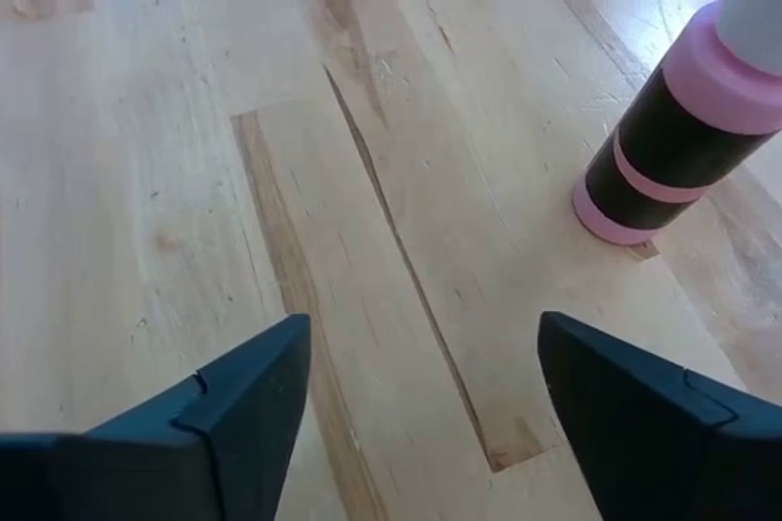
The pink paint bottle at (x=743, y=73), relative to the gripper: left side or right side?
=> In this image, the pink paint bottle at (x=743, y=73) sits on the gripper's right.
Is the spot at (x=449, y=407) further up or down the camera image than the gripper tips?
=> In the camera image, the spot at (x=449, y=407) appears further down.
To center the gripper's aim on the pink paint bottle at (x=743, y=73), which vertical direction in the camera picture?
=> In image space, the end effector points at the pink paint bottle at (x=743, y=73) after moving up.
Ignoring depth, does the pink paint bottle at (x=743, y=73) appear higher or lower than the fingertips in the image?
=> The pink paint bottle at (x=743, y=73) is higher in the image.
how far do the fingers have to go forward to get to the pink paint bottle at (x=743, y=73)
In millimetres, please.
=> Projected onto the approach axis, the distance from the fingertips to the pink paint bottle at (x=743, y=73) comes to 14 millimeters.
